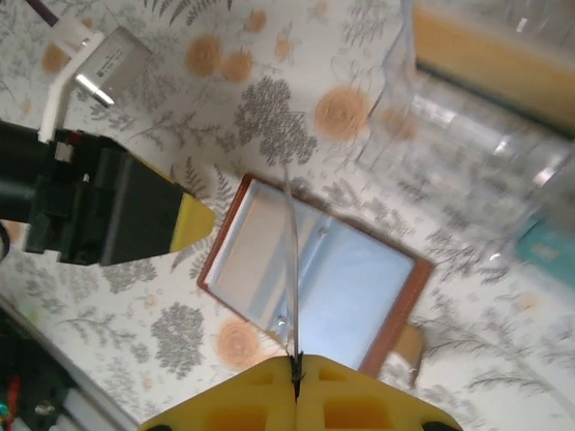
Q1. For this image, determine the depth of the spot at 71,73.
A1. About 8.7in

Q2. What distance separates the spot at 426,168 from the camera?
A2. About 10.5in

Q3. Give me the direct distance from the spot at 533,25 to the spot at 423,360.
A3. About 8.7in

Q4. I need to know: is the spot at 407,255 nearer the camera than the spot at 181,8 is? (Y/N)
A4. Y

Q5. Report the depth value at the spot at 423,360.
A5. About 10.1in

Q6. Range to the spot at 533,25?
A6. About 9.8in

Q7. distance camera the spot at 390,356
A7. About 10.4in

